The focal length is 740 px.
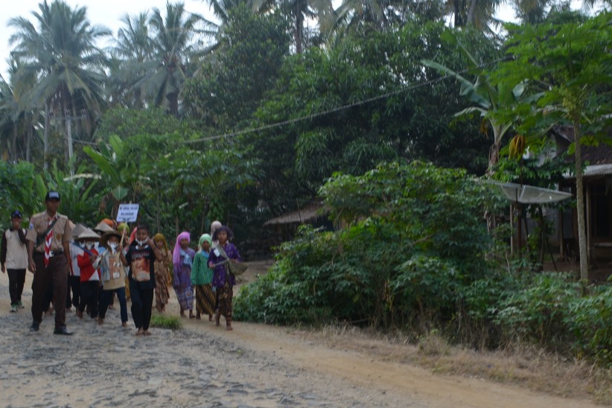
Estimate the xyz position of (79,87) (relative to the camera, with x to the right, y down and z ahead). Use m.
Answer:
(-13.09, -6.75, 43.43)

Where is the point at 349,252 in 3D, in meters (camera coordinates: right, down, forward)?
(0.68, 0.76, 11.44)

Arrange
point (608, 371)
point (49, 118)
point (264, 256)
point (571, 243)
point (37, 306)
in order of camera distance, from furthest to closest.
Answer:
point (49, 118) > point (264, 256) > point (571, 243) > point (37, 306) > point (608, 371)

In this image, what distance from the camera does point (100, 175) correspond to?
2480 cm

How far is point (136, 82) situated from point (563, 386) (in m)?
45.1

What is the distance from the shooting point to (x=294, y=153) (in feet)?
81.9

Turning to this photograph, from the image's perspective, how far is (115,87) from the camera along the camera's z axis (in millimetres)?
49881

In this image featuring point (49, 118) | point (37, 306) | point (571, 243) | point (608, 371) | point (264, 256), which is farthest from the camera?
point (49, 118)

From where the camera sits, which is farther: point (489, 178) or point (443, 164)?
point (443, 164)

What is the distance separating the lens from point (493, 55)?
2016 cm

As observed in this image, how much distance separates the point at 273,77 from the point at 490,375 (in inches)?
902

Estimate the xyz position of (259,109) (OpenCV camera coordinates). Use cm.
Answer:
(-155, -317, 2489)

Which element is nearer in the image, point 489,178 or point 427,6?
point 489,178

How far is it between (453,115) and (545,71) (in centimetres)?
1162

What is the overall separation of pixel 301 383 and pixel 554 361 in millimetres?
2766

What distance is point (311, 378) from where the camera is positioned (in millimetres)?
7181

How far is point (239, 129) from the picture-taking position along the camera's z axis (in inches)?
1099

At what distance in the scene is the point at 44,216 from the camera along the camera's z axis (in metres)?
9.58

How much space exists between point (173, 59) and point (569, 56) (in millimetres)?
37612

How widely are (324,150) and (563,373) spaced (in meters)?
15.1

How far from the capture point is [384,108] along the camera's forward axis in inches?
842

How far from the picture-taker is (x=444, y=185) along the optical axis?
11.1 m

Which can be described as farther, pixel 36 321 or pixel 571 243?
pixel 571 243
